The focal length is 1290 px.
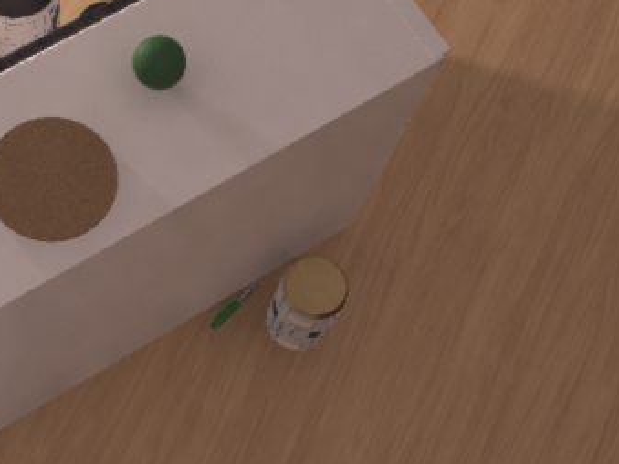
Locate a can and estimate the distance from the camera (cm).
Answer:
[307, 302], 125.5 cm

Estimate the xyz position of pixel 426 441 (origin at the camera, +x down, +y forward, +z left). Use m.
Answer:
(0.217, 1.353, -0.121)

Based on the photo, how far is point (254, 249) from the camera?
1261 millimetres

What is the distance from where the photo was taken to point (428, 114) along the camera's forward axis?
1.49 meters

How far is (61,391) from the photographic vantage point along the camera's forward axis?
1.29 metres

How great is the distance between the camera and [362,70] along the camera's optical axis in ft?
3.50

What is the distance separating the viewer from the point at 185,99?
1.03 meters

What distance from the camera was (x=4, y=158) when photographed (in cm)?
98.2

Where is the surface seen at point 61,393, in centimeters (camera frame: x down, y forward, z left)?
(16.6, 130.1, 25.4)

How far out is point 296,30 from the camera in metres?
1.07

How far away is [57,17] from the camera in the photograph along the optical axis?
1338mm

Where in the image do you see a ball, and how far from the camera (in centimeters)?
(159, 63), 99.3 centimeters
